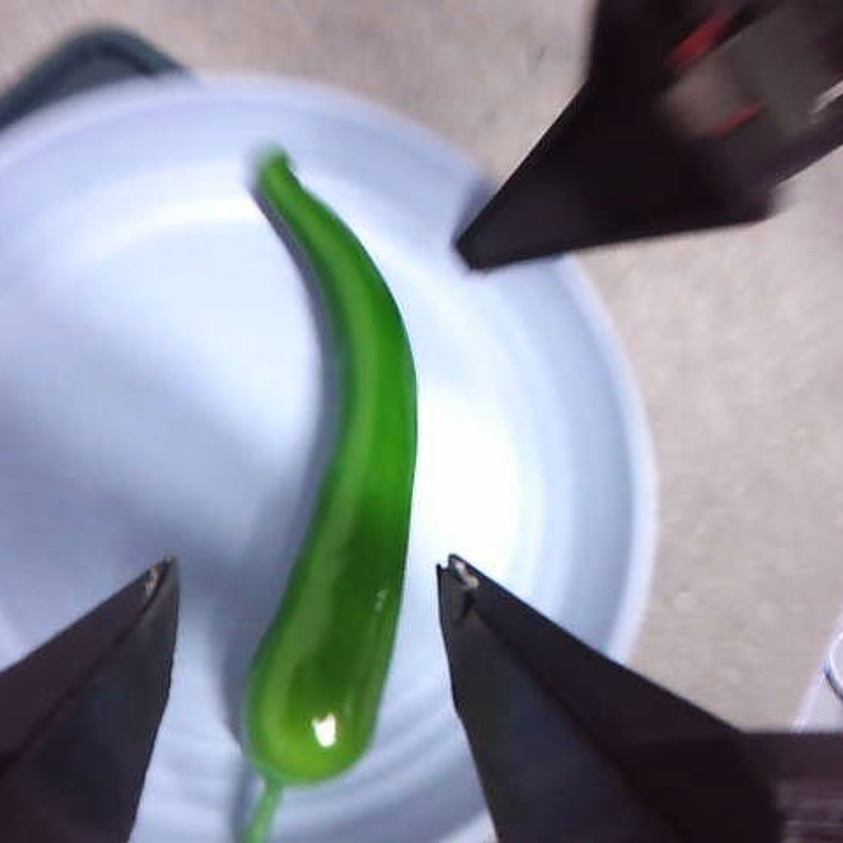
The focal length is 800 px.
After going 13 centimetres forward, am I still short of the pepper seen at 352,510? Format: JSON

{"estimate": false}

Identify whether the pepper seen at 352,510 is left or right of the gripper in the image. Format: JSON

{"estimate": "right"}

